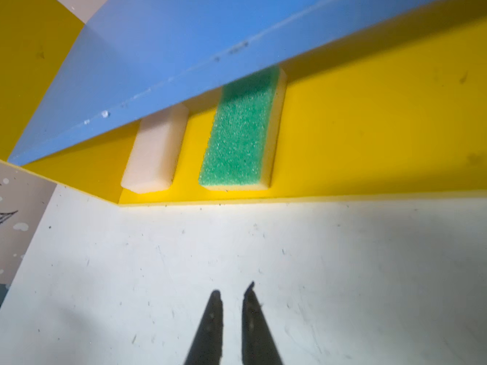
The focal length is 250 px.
Question: If this photo were rotated 90 degrees clockwise, would the white sponge at pixel (151, 165) end up nearer the top or bottom?
Answer: top

Question: Seen from the camera, in which direction would pushing the white sponge at pixel (151, 165) sideways first bring it nearer to the green sponge at pixel (238, 159): left or right?
Answer: right

